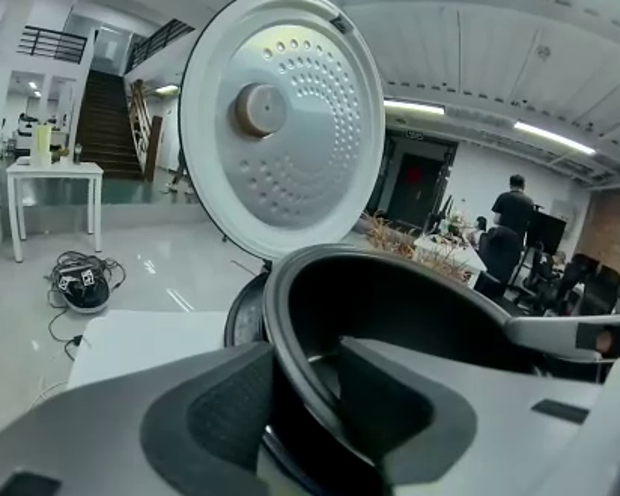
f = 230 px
> What distance is point (106, 329) from the camera at? [cm] Round it.
30 cm.
> Tell me how far into the scene point (340, 187) sits, measured from the camera. [cm] Round it.
28 cm.
> Is point (324, 208) or point (252, 54) the nearer one?
Point (252, 54).
> how far away is point (486, 250) from the camera in this shot
[cm] Round it.
187 cm.
> please estimate depth for point (115, 236)
[cm] Round it.
200 cm.
> Let me know the depth of point (515, 262). [cm] Round it.
177 cm.
